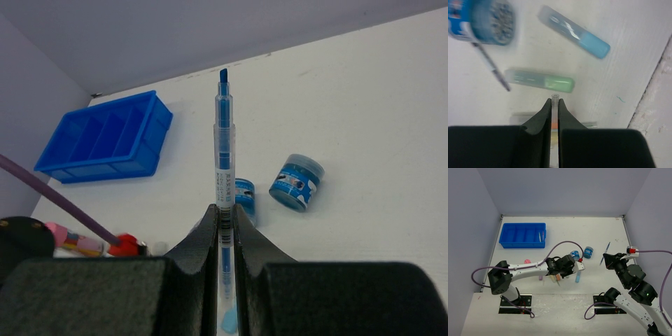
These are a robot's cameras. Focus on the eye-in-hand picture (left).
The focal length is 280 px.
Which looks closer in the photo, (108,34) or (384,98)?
(384,98)

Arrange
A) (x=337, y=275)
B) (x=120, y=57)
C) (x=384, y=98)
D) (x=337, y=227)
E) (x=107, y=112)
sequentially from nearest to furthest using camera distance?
(x=337, y=275) < (x=337, y=227) < (x=384, y=98) < (x=107, y=112) < (x=120, y=57)

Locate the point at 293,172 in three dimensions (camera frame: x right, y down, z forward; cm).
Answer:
(9.7, 0.0, 41.8)

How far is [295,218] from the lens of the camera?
447 mm

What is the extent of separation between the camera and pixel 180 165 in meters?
0.616

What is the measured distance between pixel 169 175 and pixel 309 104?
33.6 cm

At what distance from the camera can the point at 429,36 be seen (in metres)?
0.518

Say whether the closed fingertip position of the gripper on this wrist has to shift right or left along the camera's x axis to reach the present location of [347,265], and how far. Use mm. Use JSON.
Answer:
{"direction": "right", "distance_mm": 16}

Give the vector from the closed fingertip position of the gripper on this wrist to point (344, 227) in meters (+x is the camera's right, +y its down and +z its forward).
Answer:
(0.172, 0.064, 0.260)

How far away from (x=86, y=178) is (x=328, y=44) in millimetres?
679

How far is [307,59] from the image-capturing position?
62.2 centimetres

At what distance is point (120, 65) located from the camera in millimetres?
861

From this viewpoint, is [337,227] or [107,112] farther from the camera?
[107,112]

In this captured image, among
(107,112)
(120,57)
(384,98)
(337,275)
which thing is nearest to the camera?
(337,275)

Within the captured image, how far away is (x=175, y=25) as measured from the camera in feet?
2.318

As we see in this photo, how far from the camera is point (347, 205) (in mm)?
423

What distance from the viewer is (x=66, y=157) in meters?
0.782

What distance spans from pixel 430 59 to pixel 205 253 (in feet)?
1.956

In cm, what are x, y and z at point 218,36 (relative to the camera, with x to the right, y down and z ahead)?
(-2.8, -35.4, 71.5)

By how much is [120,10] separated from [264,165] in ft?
1.827

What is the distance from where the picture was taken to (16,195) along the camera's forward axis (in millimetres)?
770

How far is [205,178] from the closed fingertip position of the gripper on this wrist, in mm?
421

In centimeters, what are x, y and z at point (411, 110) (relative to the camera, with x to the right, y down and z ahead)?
(30.6, -10.4, 45.8)

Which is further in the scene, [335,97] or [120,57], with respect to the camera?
[120,57]

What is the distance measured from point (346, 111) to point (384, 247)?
0.254 metres

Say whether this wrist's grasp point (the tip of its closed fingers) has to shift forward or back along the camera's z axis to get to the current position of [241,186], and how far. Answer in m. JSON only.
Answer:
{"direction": "forward", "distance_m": 0.301}
